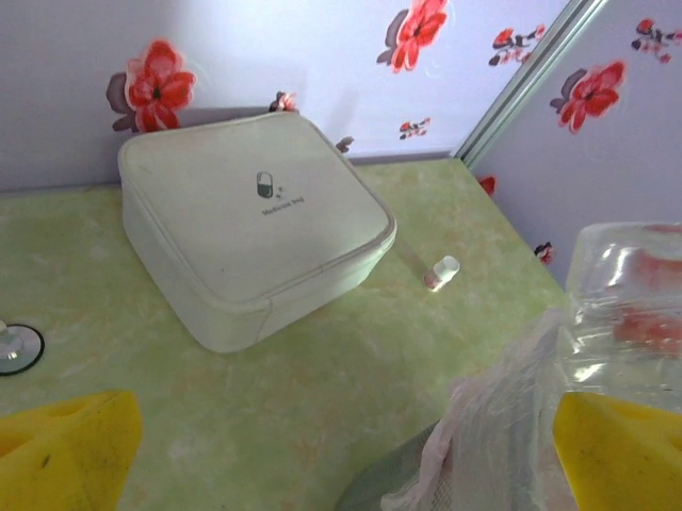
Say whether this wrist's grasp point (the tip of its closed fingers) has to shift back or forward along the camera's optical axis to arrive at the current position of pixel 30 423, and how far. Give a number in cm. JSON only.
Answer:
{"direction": "back", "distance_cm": 2.2}

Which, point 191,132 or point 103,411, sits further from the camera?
point 191,132

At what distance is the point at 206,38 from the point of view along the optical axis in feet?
1.40

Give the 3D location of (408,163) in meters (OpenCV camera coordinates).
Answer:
(0.121, -0.164, 0.750)

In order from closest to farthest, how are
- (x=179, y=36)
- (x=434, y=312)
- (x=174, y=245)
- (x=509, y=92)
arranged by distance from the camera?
(x=174, y=245) → (x=179, y=36) → (x=434, y=312) → (x=509, y=92)

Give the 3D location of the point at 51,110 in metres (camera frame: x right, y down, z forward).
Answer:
(-0.286, -0.144, 0.410)

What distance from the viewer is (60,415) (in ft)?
0.25

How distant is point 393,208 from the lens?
660 mm

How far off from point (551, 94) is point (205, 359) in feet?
2.27

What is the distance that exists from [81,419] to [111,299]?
1.256 ft

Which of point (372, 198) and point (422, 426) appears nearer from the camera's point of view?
point (422, 426)

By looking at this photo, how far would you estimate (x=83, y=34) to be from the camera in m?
0.37

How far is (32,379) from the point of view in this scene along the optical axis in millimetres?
349

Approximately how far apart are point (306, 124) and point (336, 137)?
10.9 centimetres

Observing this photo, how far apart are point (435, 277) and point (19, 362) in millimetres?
459

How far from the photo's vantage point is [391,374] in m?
0.48

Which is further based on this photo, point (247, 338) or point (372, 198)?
point (372, 198)

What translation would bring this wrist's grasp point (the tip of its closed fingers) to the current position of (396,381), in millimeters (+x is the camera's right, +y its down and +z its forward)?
(63, 115, 384)

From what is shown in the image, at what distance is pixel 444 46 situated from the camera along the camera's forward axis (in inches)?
23.30

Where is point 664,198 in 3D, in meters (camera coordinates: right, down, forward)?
(0.475, -0.083, 0.609)

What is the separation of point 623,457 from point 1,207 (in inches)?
21.18

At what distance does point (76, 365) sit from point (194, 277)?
134mm

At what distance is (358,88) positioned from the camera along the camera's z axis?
0.58 metres

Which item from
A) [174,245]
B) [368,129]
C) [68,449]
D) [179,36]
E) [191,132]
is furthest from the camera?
[368,129]

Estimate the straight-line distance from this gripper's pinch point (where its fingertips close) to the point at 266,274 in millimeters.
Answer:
304

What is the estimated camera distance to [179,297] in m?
0.39

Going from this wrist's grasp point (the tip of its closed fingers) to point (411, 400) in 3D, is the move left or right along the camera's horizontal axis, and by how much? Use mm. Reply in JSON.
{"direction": "right", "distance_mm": 79}
